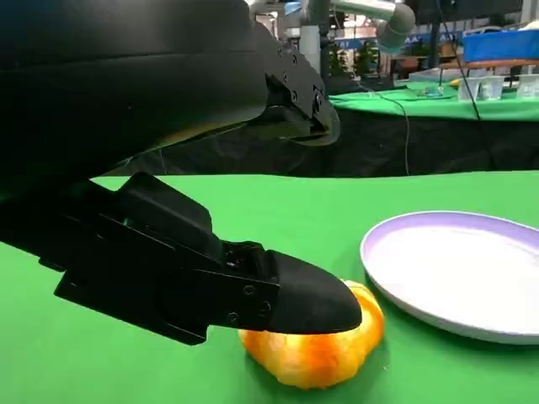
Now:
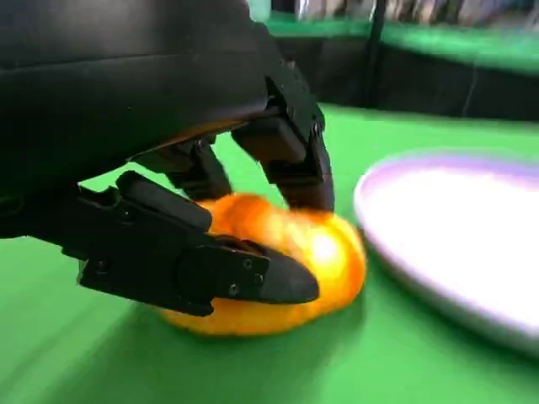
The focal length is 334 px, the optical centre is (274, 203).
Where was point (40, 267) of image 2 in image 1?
[165, 356]
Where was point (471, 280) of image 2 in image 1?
[453, 306]
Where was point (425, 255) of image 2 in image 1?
[420, 294]
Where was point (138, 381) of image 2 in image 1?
out of view
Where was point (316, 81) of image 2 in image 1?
[280, 145]
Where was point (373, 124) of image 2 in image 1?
[346, 186]
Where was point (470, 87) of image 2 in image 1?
[408, 135]
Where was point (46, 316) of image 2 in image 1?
[196, 389]
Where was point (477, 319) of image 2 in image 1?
[464, 331]
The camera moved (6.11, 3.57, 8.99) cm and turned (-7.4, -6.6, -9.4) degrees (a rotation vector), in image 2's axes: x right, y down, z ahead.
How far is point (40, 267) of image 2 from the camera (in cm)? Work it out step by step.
Same point in image 1: (165, 356)
Lens distortion: small
Corrected for the turn = (165, 356) rotated by (7.4, 6.6, 9.4) degrees = (192, 288)
Parallax in x = 192 - 40 = 152 px
Pixels from centre = 192 - 274 = -82 px
Depth = (focal length × move right - pixels from centre × move ahead) / parallax = (334 × 6.11 - (-82) × 8.99) / 152 = (2040.74 - (-737.18)) / 152 = 2777.92 / 152 = 18.3 cm
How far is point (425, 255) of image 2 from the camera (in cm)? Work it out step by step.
Same point in image 1: (420, 294)
Lens distortion: small
Corrected for the turn = (420, 294) rotated by (7.4, 6.6, 9.4) degrees = (449, 279)
Parallax in x = 449 - 425 = 24 px
Pixels from centre = 449 - 274 = 175 px
Depth = (focal length × move right - pixels from centre × move ahead) / parallax = (334 × 6.11 - 175 × 8.99) / 24 = (2040.74 - 1573.25) / 24 = 467.49 / 24 = 19.5 cm
